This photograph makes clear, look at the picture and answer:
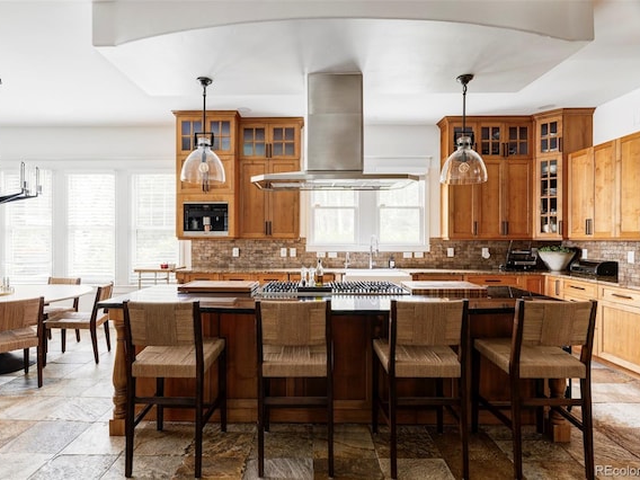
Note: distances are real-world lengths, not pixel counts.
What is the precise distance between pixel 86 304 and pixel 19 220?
1.58 meters

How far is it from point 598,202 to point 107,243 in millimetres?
6411

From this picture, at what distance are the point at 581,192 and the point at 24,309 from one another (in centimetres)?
598

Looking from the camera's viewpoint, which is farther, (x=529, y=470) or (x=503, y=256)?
(x=503, y=256)

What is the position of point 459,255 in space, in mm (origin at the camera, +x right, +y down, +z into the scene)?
(1974, 216, 6108)

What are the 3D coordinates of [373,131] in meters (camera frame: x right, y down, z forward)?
(0.76, -1.55, 6.10)

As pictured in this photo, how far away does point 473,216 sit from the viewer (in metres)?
5.75

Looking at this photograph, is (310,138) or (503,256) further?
(503,256)

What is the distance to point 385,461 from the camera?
2.54 m

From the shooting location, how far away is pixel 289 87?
3.50 m

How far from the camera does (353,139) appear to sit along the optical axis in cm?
328

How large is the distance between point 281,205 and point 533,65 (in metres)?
3.40

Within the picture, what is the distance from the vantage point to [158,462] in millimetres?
2492

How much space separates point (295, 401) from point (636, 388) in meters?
3.31

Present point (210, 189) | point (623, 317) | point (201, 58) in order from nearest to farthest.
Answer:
point (201, 58)
point (623, 317)
point (210, 189)

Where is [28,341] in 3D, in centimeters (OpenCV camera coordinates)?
(-250, 87, 358)

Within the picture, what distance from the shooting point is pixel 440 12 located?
2.48 metres

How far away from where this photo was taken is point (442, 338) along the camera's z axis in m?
2.41

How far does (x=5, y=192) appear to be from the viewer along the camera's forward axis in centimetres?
609

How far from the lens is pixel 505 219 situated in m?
5.75

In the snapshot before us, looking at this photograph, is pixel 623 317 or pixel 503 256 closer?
pixel 623 317

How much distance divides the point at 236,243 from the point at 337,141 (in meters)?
3.12

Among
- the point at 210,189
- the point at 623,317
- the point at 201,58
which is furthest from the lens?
the point at 210,189
